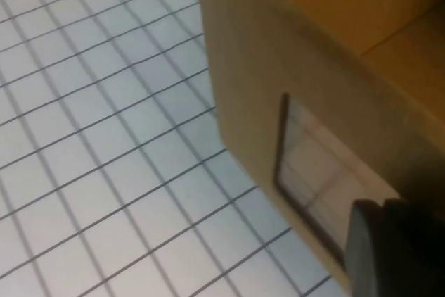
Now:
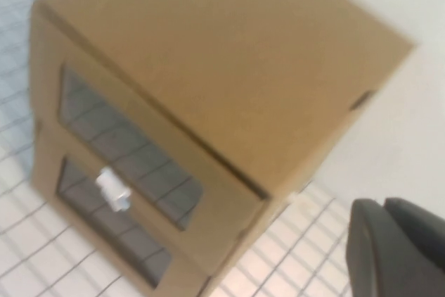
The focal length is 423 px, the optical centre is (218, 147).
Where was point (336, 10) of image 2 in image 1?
out of view
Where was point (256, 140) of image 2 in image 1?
out of view
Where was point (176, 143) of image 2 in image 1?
out of view
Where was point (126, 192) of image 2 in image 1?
out of view
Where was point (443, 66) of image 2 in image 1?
out of view
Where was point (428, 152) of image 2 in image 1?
out of view
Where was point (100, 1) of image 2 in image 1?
out of view
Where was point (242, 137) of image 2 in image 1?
out of view
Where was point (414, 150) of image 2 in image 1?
out of view
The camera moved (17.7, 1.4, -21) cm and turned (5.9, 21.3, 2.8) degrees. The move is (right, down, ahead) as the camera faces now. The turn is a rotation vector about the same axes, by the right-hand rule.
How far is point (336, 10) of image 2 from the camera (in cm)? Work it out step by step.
Same point in image 1: out of view, so can't triangulate
Depth ≈ 53.9 cm
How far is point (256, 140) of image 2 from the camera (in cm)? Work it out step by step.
Same point in image 1: out of view, so can't triangulate
Depth ≈ 35.9 cm
